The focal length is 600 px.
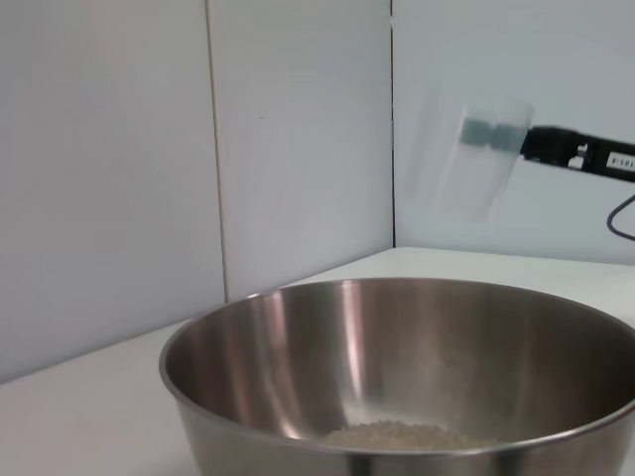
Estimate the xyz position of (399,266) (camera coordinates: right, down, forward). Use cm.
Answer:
(12.3, 3.6, 84.2)

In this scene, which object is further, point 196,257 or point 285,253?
point 285,253

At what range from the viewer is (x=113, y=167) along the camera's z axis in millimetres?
551

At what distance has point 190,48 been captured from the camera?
2.011ft

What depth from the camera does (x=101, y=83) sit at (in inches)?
21.05

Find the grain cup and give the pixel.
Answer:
(465, 160)

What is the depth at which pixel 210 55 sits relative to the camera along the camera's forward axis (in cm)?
63.7

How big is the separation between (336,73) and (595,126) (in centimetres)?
34.2

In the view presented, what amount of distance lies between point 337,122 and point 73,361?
0.47m

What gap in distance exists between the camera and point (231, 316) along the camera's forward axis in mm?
350

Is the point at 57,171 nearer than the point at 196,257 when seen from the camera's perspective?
Yes

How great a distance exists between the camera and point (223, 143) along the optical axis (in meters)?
0.66

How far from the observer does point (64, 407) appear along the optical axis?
0.44 metres

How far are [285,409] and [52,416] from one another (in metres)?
0.18

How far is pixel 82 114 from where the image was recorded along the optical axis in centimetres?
52.3

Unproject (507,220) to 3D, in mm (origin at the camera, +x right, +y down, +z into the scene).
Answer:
(283, -29, 873)

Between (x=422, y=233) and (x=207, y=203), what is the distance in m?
0.43

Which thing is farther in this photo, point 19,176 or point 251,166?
point 251,166
